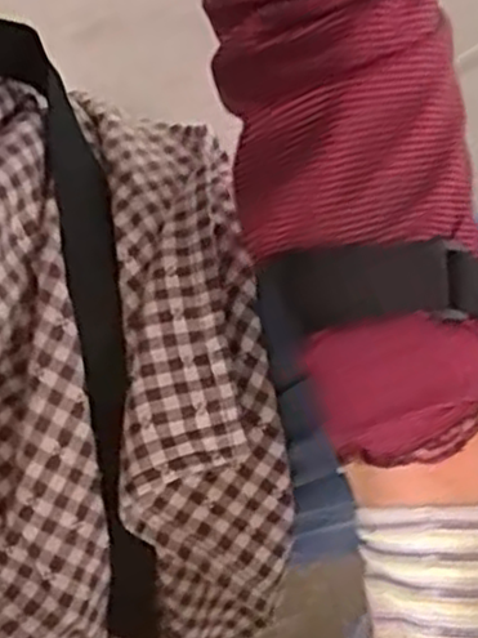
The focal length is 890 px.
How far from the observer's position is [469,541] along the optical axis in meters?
0.278

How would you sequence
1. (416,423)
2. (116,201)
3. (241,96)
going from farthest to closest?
(116,201) > (241,96) > (416,423)

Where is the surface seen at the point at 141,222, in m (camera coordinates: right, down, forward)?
(-0.040, -0.040, 0.382)

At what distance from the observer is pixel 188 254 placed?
36.6 cm

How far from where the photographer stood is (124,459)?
0.342 m

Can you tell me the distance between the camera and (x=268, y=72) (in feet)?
1.071

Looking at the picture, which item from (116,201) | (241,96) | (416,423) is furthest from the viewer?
(116,201)

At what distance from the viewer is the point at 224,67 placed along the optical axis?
348 mm

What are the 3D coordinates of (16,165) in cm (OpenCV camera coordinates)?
(-8.5, -5.8, 36.1)

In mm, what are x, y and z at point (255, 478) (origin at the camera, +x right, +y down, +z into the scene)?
(7, 65, 358)

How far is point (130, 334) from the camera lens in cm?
35.9

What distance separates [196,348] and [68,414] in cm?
5.4

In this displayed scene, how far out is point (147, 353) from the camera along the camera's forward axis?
0.349 meters

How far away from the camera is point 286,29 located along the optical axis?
0.313 meters

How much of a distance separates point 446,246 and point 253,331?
0.308ft

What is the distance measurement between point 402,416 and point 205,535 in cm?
11.0

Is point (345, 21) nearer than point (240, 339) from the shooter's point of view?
Yes

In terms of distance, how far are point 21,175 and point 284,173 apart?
4.28 inches

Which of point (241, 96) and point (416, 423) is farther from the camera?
point (241, 96)

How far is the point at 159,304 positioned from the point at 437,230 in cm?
11.7

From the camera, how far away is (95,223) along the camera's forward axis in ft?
1.255

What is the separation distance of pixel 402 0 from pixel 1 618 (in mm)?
263
